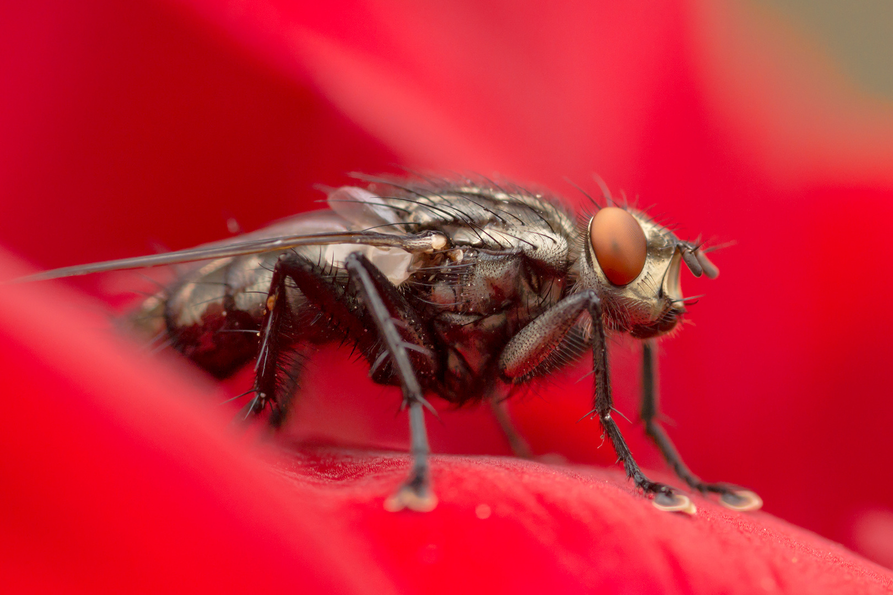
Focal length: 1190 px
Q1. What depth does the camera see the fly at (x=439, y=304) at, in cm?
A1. Approx. 2.0 cm

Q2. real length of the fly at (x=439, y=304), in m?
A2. Approx. 0.011 m

